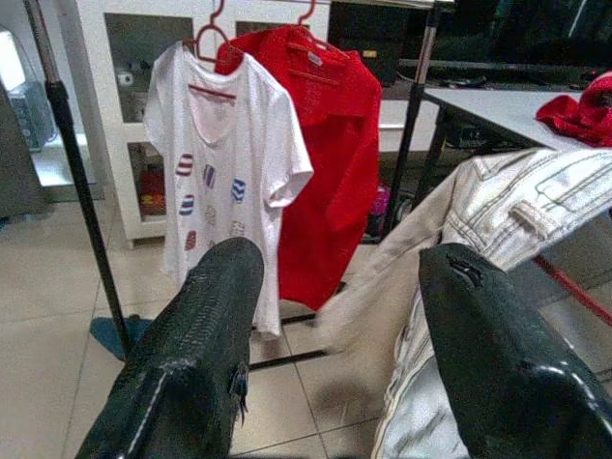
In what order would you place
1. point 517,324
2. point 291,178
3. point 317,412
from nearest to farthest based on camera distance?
point 517,324 < point 291,178 < point 317,412

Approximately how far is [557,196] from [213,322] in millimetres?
313

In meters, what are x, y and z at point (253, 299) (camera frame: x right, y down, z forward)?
(-0.013, 0.017, 0.095)

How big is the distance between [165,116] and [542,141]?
730mm

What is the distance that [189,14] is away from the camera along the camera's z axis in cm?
106.3

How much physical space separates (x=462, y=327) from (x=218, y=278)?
0.158 ft

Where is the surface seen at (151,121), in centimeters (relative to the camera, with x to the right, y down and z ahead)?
(-31.9, -22.4, 81.5)

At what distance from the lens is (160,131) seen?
823mm

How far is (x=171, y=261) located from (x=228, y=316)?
0.946 meters

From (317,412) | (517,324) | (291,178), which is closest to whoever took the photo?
(517,324)

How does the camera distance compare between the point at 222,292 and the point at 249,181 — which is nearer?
the point at 222,292

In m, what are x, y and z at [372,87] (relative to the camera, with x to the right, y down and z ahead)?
(0.114, -0.241, 0.666)

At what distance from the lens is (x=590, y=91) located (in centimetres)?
72.7

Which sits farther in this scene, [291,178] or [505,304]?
[291,178]

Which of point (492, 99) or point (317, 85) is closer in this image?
point (317, 85)

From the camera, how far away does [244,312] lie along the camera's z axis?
0.081 meters

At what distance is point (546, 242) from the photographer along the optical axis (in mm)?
287

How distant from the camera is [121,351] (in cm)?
100.6

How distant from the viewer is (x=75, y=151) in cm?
67.0

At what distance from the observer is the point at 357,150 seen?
0.727m

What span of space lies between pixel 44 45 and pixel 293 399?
0.847 metres

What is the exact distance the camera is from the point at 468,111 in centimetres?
83.7

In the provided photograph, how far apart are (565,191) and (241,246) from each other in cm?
29.6
